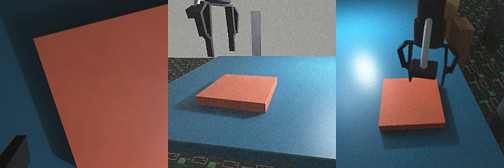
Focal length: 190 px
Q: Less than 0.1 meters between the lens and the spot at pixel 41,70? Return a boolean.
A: False
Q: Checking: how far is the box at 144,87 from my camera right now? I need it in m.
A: 0.210
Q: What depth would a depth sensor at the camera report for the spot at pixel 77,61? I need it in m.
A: 0.209
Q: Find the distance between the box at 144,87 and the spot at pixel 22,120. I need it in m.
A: 0.169
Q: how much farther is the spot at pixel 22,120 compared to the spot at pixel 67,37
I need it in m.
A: 0.067
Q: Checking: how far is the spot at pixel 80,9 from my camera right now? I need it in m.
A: 0.218
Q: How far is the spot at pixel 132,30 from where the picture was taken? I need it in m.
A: 0.193
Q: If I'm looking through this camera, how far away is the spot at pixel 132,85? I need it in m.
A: 0.211
